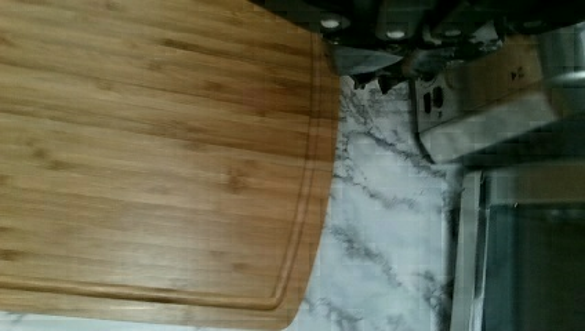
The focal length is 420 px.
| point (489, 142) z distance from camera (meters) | 0.299 |
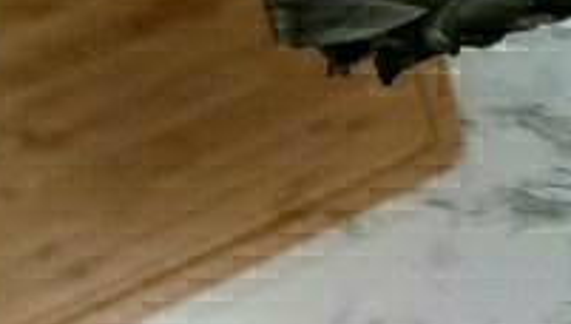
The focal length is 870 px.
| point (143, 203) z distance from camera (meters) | 0.434 |
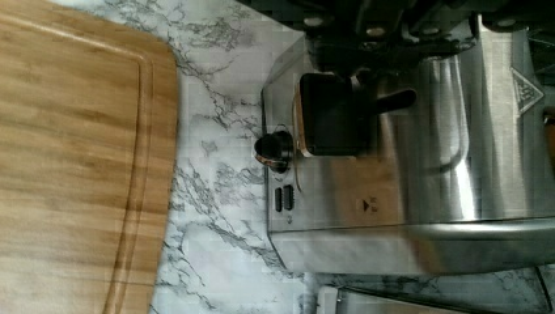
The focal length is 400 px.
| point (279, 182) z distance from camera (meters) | 0.272 |
